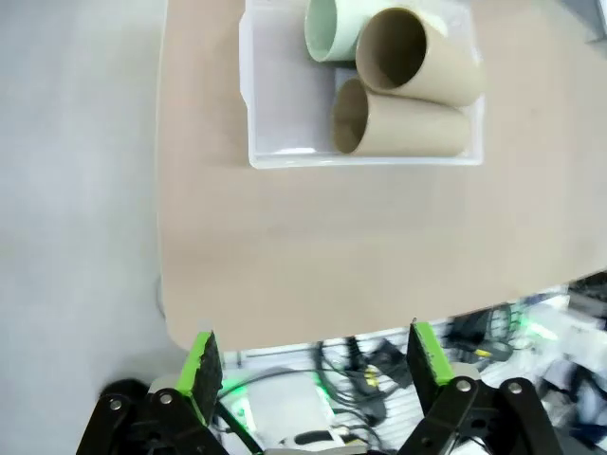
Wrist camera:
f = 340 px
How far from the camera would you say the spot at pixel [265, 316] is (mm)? 439 millimetres
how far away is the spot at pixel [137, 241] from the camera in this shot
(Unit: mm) 654 millimetres
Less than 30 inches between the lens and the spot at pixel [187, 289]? yes
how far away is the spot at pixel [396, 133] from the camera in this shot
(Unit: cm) 32.4 centimetres
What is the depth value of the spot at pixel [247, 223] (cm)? 40.8 centimetres
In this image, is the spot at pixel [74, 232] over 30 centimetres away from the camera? yes
